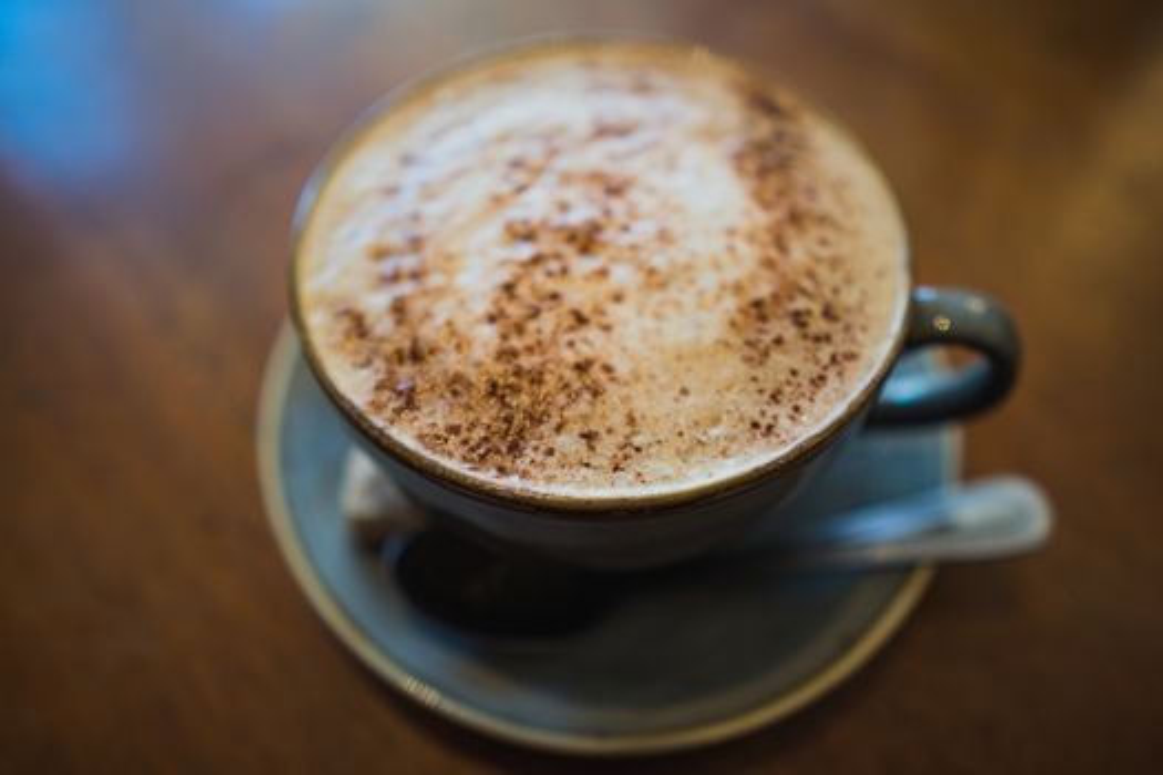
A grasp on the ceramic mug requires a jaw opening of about 11 centimeters.
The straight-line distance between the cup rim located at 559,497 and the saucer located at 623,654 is 6 centimeters.
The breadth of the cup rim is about 10 centimeters.
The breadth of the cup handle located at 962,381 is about 2 centimeters.
